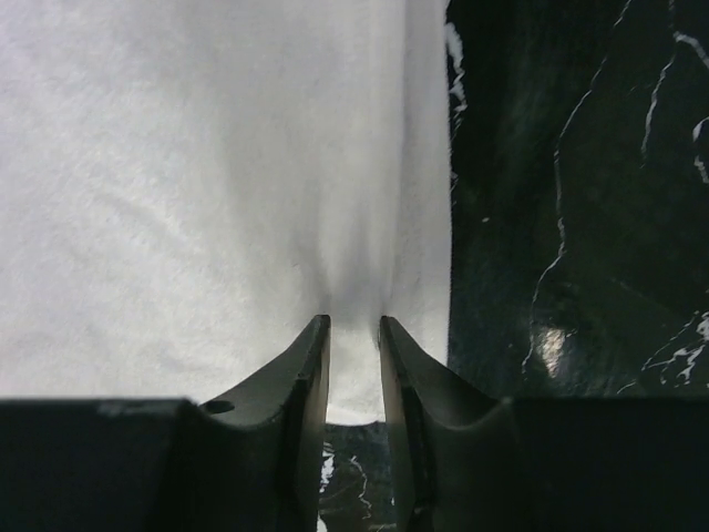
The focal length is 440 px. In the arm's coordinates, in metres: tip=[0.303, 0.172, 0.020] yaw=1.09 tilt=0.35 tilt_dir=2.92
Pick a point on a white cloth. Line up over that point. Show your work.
White cloth: at (225, 166)
Going straight down, the gripper lands at: (357, 306)
Error right in the image ≈ -0.040 m
Error up in the image ≈ 0.053 m
Image right, in the arm's axes = (cos(yaw), sin(yaw)) = (cos(1.09), sin(1.09)) = (0.462, 0.887)
Image up, in the arm's axes = (-sin(yaw), cos(yaw)) = (-0.887, 0.462)
Move = error right · image right + error up · image up = -0.040 · (0.462, 0.887) + 0.053 · (-0.887, 0.462) = (-0.065, -0.011) m
Goal = tip + move = (0.303, 0.172) + (-0.065, -0.011) = (0.238, 0.161) m
Length of the move = √((-0.065)² + (-0.011)²) = 0.066 m
Lined up before moving (within 0.02 m)? 0.066 ≥ 0.02, so no
